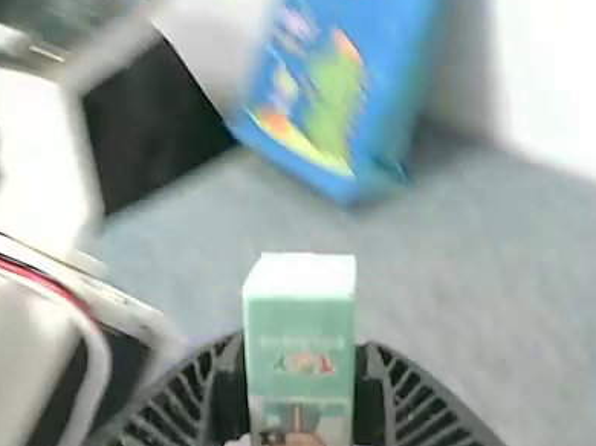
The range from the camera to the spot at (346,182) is 0.615 m.
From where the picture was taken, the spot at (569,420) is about 0.381 m away.
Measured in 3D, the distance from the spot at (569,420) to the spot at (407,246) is 0.204 m.
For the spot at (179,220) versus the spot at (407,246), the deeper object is the spot at (179,220).
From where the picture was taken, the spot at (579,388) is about 0.397 m away.
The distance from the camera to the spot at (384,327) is 0.481 m.
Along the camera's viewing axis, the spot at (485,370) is 0.426 m out.
